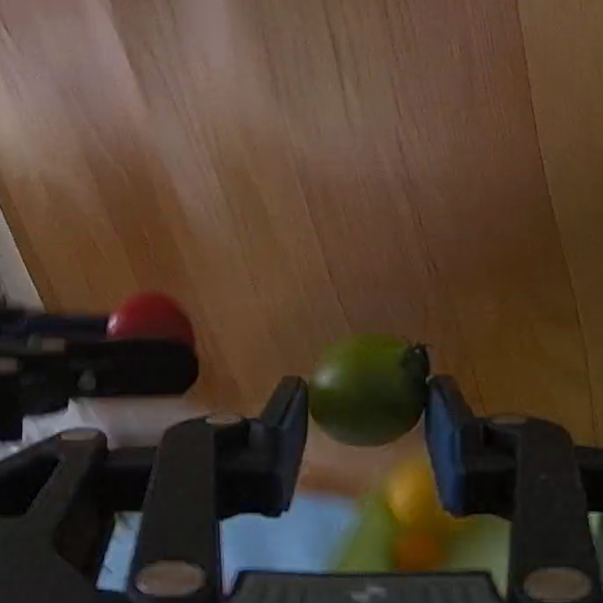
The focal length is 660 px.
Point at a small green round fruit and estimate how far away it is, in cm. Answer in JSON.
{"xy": [367, 380], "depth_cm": 13.6}
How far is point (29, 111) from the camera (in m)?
0.605
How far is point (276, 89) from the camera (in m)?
0.440
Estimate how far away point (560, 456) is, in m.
0.085
